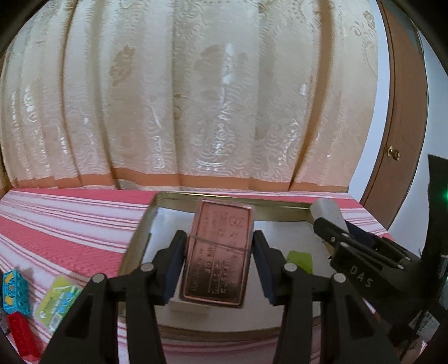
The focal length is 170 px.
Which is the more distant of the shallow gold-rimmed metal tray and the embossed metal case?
The shallow gold-rimmed metal tray

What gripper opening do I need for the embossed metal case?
Approximately 4.0cm

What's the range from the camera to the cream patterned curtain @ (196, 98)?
Approximately 27.6cm

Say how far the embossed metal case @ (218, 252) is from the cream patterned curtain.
Approximately 27.3cm

